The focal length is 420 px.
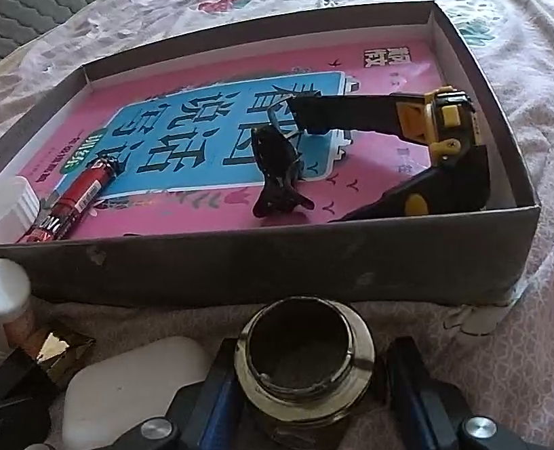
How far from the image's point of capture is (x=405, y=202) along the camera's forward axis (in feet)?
0.373

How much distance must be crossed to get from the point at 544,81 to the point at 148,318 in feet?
0.831

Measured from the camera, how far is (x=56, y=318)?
15.6 cm

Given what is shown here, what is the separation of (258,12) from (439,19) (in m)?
0.253

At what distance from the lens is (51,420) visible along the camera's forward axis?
126 mm

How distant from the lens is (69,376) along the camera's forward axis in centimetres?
13.9

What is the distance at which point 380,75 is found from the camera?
236mm

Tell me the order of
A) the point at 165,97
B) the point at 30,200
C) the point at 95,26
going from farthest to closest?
the point at 95,26 > the point at 165,97 > the point at 30,200

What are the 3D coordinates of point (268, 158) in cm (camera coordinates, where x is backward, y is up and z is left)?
(-14.9, 2.4, 0.3)

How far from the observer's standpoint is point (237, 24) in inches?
11.54

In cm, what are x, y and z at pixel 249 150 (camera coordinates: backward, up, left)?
(-20.4, 3.7, 1.4)

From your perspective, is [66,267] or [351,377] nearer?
[351,377]

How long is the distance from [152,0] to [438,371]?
0.693 metres

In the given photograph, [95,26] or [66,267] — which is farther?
[95,26]

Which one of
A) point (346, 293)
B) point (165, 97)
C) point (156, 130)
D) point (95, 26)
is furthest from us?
point (95, 26)

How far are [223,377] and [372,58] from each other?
23.0 cm

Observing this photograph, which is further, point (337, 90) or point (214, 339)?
point (337, 90)

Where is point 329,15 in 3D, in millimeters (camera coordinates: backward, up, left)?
(-275, 153, -35)

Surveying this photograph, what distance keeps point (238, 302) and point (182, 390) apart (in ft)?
0.148

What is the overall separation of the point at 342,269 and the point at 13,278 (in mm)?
128

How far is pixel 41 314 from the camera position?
0.159 meters

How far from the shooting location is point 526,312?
102mm

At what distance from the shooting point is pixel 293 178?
15.4 cm
